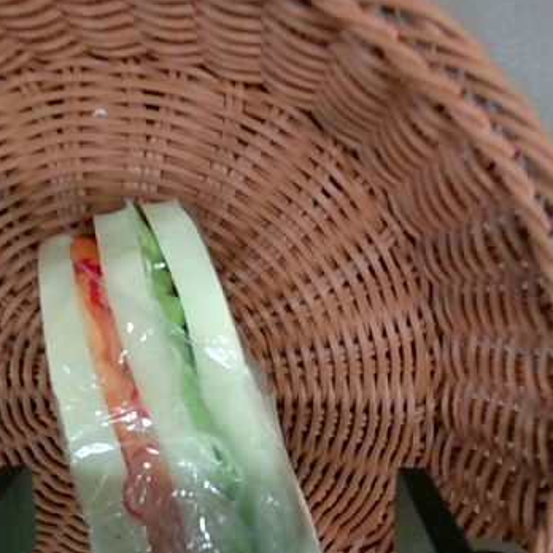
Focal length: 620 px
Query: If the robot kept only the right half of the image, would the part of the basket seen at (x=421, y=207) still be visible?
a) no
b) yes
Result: b
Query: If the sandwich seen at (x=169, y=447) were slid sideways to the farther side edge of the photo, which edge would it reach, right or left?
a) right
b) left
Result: a
